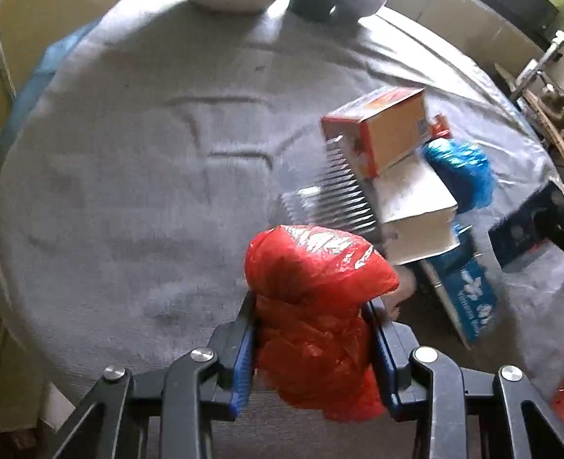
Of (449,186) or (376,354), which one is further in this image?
(449,186)

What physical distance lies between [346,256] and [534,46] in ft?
6.200

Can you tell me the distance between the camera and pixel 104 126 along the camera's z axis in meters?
0.211

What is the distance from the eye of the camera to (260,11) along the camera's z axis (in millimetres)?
365

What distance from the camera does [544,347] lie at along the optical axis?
20.4 cm

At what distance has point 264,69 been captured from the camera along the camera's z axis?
0.957ft

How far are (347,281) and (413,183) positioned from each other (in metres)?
0.138

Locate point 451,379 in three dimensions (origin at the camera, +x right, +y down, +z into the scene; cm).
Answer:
(4.2, 3.9, 5.9)

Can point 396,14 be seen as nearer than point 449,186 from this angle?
No

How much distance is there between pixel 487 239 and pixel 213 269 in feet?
0.866

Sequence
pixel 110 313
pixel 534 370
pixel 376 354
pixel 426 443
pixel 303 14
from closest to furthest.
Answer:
1. pixel 426 443
2. pixel 376 354
3. pixel 110 313
4. pixel 534 370
5. pixel 303 14

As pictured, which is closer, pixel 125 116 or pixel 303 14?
pixel 125 116

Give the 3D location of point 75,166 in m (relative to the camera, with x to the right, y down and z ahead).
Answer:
(-0.165, -0.048, 0.189)

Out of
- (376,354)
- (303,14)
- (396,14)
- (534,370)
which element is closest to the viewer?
(376,354)

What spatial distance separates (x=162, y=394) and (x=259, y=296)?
1.85 inches

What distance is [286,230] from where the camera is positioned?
103mm

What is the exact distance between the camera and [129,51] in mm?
264

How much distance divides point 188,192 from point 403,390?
183 mm

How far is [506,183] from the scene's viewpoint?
1.022 feet

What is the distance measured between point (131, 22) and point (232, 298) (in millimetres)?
389

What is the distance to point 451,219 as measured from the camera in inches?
6.52

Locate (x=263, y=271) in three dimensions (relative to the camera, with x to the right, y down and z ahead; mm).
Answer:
(-6, 13, 94)

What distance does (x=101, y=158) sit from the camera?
19.8 cm
